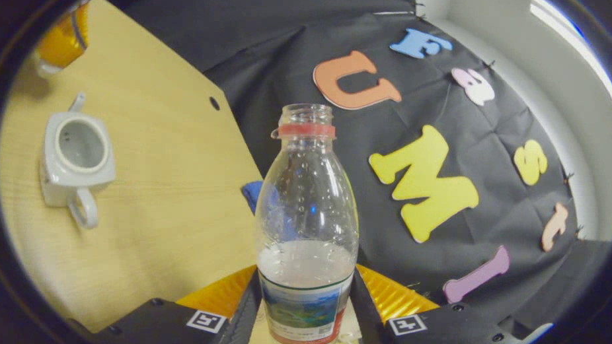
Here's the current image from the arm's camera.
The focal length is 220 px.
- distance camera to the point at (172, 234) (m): 0.214
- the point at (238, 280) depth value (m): 0.107
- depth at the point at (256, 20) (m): 0.743
